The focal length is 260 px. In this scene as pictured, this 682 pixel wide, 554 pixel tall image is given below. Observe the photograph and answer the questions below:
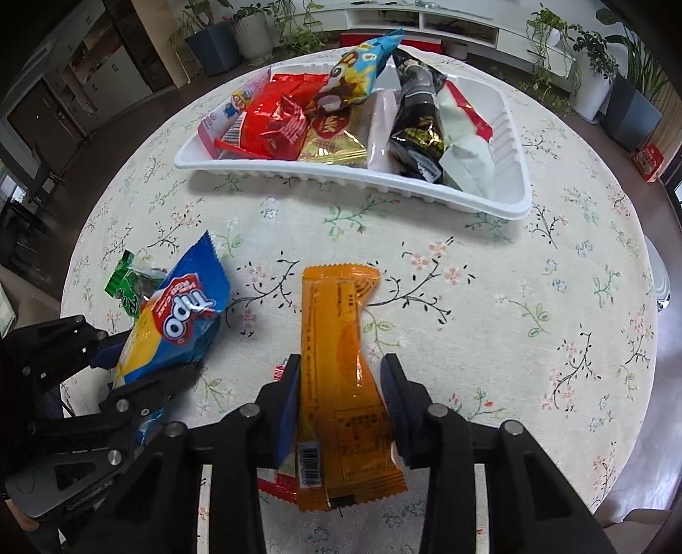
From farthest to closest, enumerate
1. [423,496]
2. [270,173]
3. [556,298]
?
1. [270,173]
2. [556,298]
3. [423,496]

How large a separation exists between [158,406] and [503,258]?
21.7cm

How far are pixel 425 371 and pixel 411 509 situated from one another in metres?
0.077

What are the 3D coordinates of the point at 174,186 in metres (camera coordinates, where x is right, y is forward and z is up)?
(-0.166, 0.205, 0.109)

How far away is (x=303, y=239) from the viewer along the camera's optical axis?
159 millimetres

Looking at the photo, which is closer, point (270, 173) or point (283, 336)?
point (283, 336)

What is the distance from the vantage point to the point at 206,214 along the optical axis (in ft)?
0.594

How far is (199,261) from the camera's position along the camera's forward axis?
11.8 cm

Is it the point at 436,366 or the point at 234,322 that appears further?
the point at 234,322

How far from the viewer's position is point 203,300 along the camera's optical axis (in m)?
0.107

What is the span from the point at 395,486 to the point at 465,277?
11.4 centimetres

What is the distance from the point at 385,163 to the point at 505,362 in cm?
14.2

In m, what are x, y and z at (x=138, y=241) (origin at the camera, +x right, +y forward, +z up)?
(-0.191, 0.187, 0.051)

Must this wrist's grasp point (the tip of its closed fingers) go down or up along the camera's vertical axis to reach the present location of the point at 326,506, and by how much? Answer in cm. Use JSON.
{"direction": "down", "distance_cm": 4.8}

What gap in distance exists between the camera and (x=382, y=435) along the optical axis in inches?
3.60

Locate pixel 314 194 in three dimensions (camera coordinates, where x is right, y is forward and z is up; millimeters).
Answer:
(-19, 170, 70)

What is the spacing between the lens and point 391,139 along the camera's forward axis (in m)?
0.134

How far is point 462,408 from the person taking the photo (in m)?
0.114

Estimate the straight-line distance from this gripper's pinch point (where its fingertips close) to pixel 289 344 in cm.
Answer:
3.2

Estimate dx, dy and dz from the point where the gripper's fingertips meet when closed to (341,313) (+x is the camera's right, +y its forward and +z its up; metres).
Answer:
(-0.001, -0.012, 0.029)

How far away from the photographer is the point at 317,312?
0.118m

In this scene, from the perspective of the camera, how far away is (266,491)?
10.7 centimetres

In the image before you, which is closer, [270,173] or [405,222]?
[405,222]

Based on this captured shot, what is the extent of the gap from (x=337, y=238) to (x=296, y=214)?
3.5 cm

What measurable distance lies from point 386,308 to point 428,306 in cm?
2.3

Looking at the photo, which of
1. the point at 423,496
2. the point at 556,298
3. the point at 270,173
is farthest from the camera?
the point at 270,173

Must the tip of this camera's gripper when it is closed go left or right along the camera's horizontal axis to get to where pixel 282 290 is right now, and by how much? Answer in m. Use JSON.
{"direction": "left", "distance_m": 0.035}
